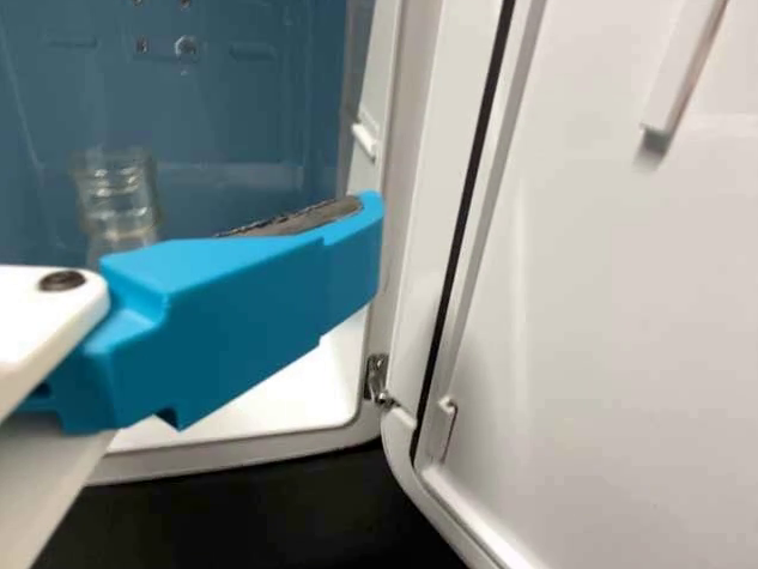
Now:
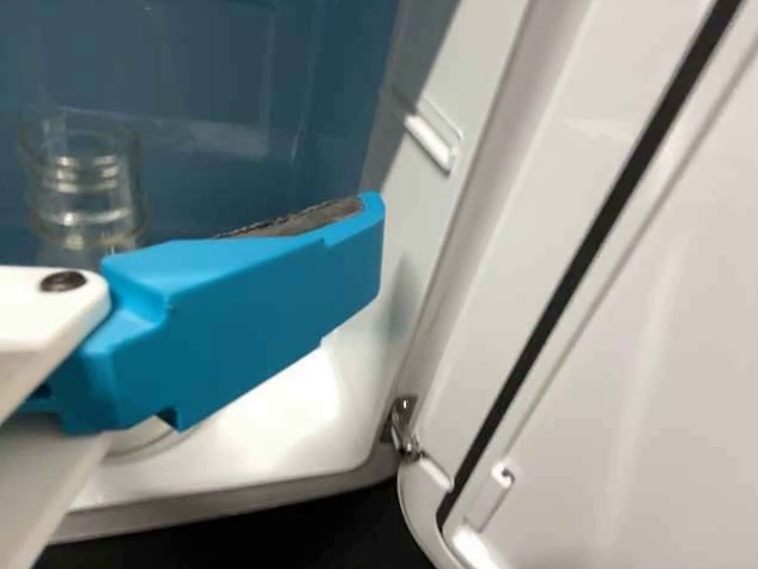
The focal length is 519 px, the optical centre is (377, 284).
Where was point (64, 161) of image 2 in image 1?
[100, 173]
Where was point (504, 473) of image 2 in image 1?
[449, 404]
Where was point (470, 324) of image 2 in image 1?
[408, 280]
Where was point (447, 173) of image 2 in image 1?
[373, 159]
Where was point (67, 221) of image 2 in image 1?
[104, 217]
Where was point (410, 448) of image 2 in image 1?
[382, 396]
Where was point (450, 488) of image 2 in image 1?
[415, 426]
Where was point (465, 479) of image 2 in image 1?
[422, 414]
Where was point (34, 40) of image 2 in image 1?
[94, 105]
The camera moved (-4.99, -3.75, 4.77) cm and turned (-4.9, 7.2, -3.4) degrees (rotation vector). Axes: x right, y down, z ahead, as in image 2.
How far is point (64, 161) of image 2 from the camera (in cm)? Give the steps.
In image 1: (100, 173)
Lens distortion: small
Without the rotation = (100, 173) rotated by (4.9, -7.2, 3.4) degrees = (11, 94)
Shift in y = 94 - 161 = -67 px
Pixels from centre = 94 - 284 = -190 px
Depth = (focal length · move down - pixels from centre · move ahead) / shift = (519 · (-3.75) - (-190) · 4.77) / (-67) = (-1946.25 - (-906.3)) / (-67) = -1039.95 / (-67) = 15.5 cm
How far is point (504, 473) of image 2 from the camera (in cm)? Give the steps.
In image 1: (449, 404)
Lens distortion: small
Without the rotation = (449, 404) rotated by (4.9, -7.2, 3.4) degrees = (377, 359)
Shift in x = 377 - 504 = -127 px
Pixels from centre = 377 - 377 = 0 px
Depth = (focal length · move right - pixels from centre · move ahead) / shift = (519 · (-4.99) - 0 · 4.77) / (-127) = (-2589.81 - 0) / (-127) = -2589.81 / (-127) = 20.4 cm
